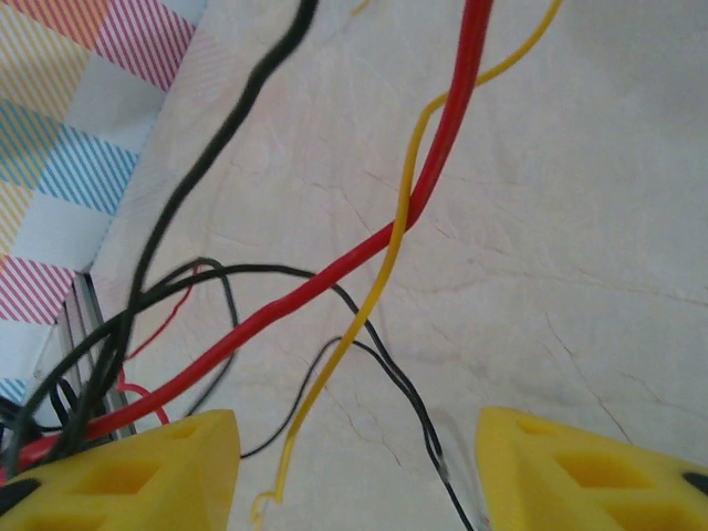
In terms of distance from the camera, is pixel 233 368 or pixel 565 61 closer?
pixel 565 61

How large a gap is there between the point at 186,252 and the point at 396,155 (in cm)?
20.9

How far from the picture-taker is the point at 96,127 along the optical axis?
0.52 meters

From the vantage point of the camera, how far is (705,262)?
0.380ft

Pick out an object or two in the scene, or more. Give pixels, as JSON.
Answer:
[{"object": "red cable", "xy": [332, 276]}, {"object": "yellow cable", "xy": [353, 335]}]

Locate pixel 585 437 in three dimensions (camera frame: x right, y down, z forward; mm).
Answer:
(41, 29, 75)

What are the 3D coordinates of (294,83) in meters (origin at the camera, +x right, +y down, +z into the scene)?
(-0.037, -0.125, 0.294)

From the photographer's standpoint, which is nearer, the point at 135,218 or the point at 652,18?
the point at 652,18

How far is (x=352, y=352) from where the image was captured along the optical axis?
196 millimetres

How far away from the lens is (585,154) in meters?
0.14

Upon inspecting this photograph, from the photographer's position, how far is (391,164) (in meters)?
0.21

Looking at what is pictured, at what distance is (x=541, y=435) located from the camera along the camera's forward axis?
2.98 inches

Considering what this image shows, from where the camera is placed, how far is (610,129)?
0.466 feet

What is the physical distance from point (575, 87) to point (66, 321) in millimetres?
594

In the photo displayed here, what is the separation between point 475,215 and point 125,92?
0.51 m

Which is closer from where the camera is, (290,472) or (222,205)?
(290,472)

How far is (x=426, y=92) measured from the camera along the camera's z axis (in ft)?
0.67

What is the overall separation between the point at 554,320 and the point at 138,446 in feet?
0.40
